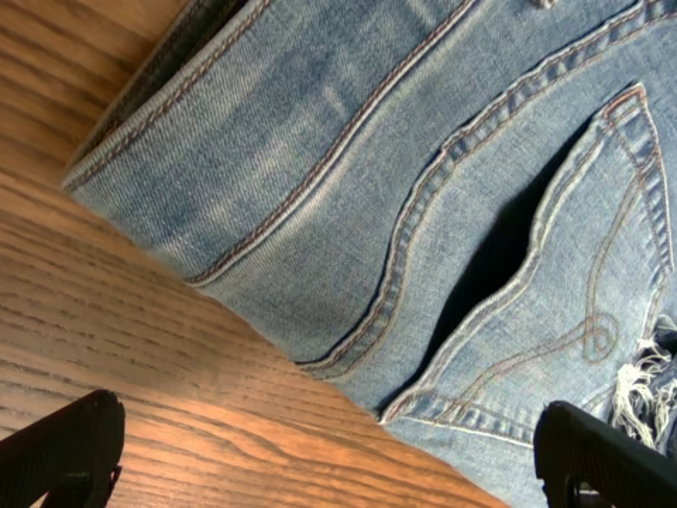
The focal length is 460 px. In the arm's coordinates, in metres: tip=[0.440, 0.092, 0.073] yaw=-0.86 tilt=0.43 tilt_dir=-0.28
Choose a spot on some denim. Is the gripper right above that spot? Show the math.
Denim: at (459, 182)
Spot straight below the gripper: (282, 347)
Gap right in the picture ≈ 0.062 m
Gap up in the picture ≈ 0.044 m
Picture right, in the arm's axes = (cos(yaw), sin(yaw)) = (cos(-0.86), sin(-0.86)) = (0.652, -0.758)
Picture up, in the arm's axes = (-sin(yaw), cos(yaw)) = (0.758, 0.652)
Move = gap right * picture right + gap up * picture up = 0.062 * (0.652, -0.758) + 0.044 * (0.758, 0.652) = (0.074, -0.018) m
Target = tip + move = (0.440, 0.092) + (0.074, -0.018) = (0.514, 0.074) m
Length of the move = sqrt(0.074^2 + (-0.018)^2) = 0.076 m
Lined up (within 0.02 m)? 0.076 >= 0.02, so no
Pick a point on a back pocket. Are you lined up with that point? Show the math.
Back pocket: at (536, 350)
Spot straight below the gripper: (282, 347)
Gap right in the picture ≈ 0.104 m
Gap up in the picture ≈ -0.021 m
Picture right, in the arm's axes = (cos(yaw), sin(yaw)) = (cos(-0.86), sin(-0.86)) = (0.652, -0.758)
Picture up, in the arm's axes = (-sin(yaw), cos(yaw)) = (0.758, 0.652)
Move = gap right * picture right + gap up * picture up = 0.104 * (0.652, -0.758) + (-0.021) * (0.758, 0.652) = (0.052, -0.093) m
Target = tip + move = (0.440, 0.092) + (0.052, -0.093) = (0.492, -0.001) m
Length of the move = sqrt(0.052^2 + (-0.093)^2) = 0.107 m
Lined up (within 0.02 m)? 0.107 >= 0.02, so no
